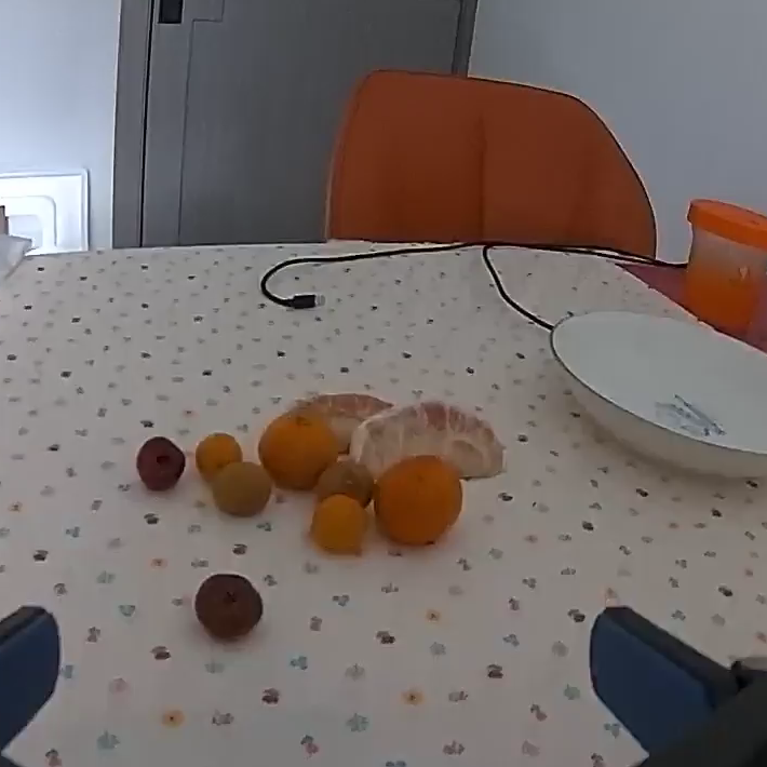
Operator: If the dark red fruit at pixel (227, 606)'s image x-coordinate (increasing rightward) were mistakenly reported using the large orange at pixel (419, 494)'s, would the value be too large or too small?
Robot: Too large
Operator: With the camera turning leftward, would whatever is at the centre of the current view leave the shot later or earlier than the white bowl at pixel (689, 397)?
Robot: Later
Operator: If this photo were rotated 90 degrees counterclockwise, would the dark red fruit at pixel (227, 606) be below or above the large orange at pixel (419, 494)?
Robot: Below
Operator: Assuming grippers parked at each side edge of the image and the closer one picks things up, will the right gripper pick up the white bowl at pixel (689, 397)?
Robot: Yes
